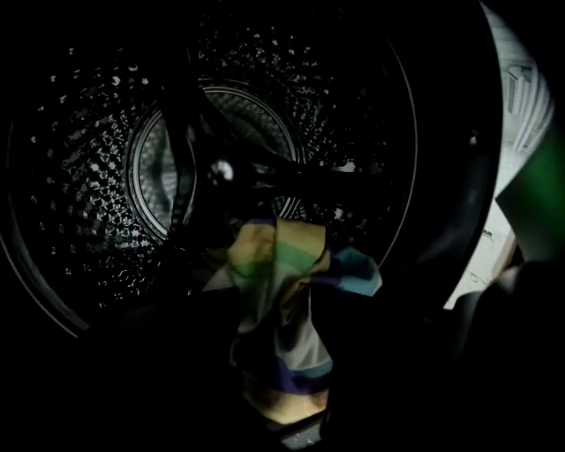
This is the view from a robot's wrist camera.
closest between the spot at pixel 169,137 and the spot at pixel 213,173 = spot at pixel 169,137
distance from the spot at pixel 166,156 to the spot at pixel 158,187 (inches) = 3
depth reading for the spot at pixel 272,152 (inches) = 15
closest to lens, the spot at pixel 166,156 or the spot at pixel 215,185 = spot at pixel 166,156
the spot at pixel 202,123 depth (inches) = 11
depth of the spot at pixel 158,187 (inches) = 11
